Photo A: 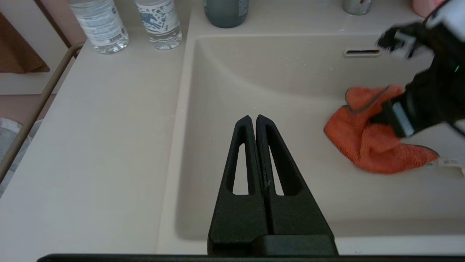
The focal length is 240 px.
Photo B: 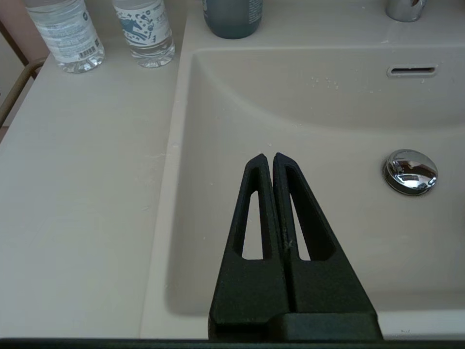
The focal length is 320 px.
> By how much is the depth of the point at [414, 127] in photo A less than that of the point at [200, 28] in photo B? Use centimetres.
11.7 centimeters
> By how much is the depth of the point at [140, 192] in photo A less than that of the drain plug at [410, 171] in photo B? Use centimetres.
11.2 centimeters
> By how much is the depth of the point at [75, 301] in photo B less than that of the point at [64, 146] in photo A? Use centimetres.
5.7 centimeters
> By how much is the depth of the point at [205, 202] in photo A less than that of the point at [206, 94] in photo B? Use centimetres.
9.7 centimeters
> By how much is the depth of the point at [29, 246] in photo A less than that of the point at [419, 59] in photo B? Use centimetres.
13.3 centimeters
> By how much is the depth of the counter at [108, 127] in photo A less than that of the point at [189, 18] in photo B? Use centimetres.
8.0 centimeters
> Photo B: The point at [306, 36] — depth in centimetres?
41.2 centimeters
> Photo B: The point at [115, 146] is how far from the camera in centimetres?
39.0 centimeters
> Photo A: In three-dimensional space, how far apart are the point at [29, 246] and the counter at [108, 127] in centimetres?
17.3 centimeters
